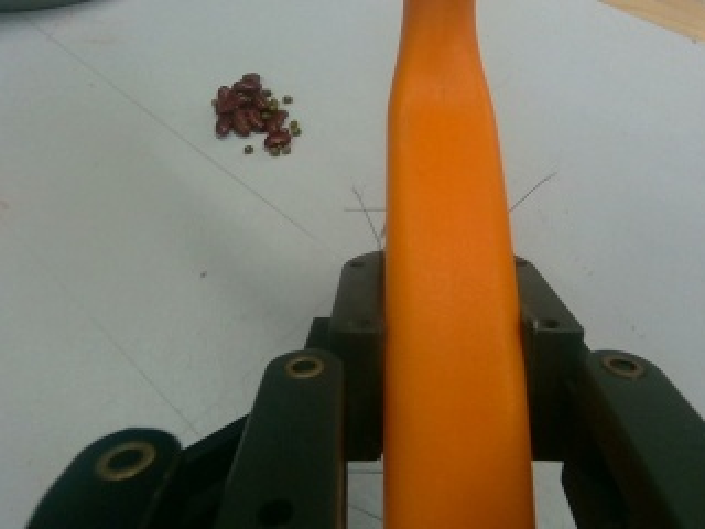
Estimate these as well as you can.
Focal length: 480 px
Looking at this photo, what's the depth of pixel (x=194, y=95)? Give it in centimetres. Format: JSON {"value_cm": 28.9}
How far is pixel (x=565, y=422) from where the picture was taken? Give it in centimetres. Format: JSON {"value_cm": 7.5}
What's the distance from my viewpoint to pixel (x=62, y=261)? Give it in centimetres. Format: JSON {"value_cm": 22.7}
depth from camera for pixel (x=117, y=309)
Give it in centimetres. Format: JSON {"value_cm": 21.2}
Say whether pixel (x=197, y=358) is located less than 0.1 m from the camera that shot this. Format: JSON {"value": false}
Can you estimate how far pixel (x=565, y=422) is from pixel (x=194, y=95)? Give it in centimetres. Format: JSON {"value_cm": 27.8}
